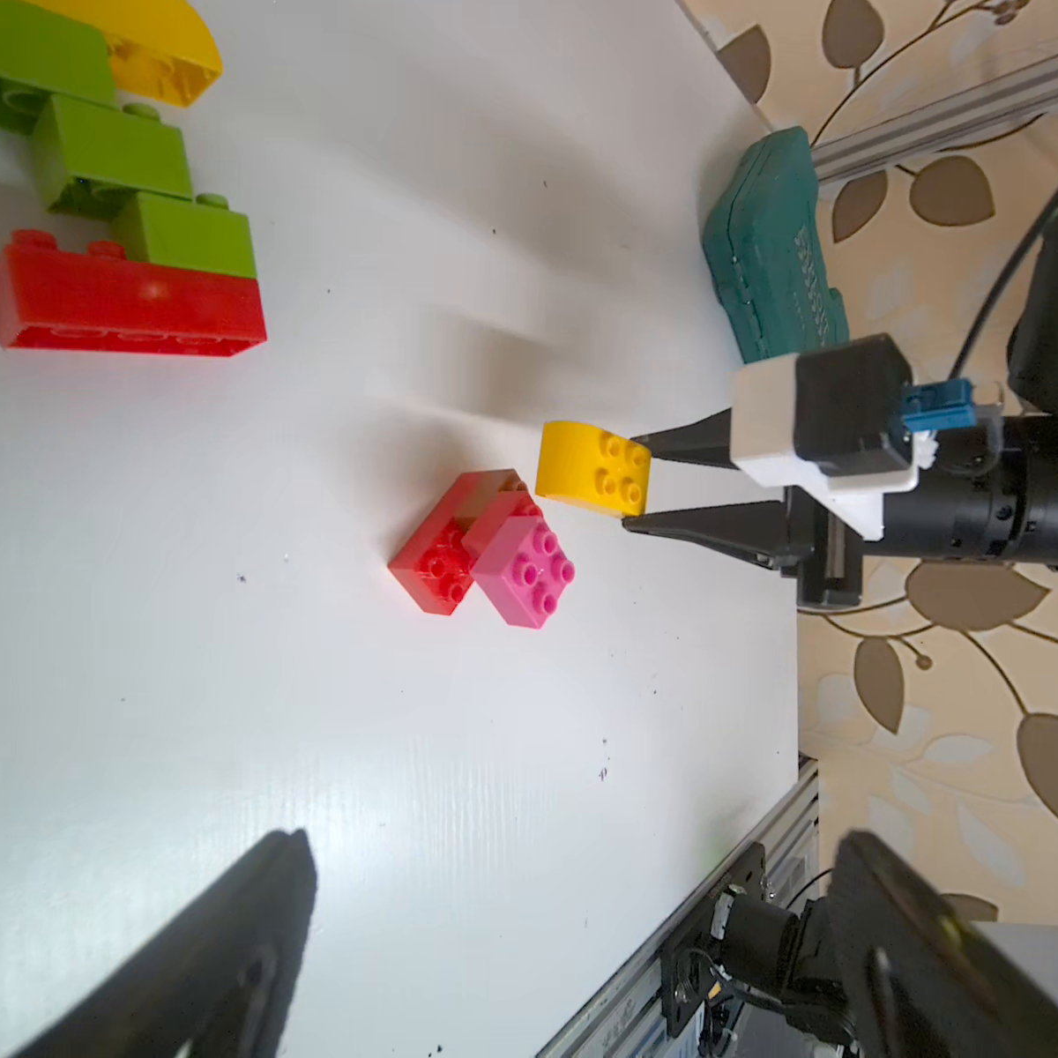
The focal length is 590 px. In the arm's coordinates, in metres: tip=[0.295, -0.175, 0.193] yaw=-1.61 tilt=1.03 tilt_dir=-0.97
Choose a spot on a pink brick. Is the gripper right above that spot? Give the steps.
Pink brick: pixel (525, 570)
Where the gripper would land: (156, 711)
Error right in the picture ≈ 0.117 m
Error up in the picture ≈ 0.045 m
Picture right, in the arm's axes = (cos(yaw), sin(yaw)) = (cos(-1.61), sin(-1.61)) = (-0.039, -0.999)
Picture up, in the arm's axes = (-sin(yaw), cos(yaw)) = (0.999, -0.039)
Move = error right * picture right + error up * picture up = 0.117 * (-0.039, -0.999) + 0.045 * (0.999, -0.039) = (0.040, -0.119) m
New position = tip + move = (0.295, -0.175) + (0.040, -0.119) = (0.335, -0.294) m
Length of the move = sqrt(0.040^2 + (-0.119)^2) = 0.126 m
Lined up (within 0.02 m)? 0.126 >= 0.02, so no
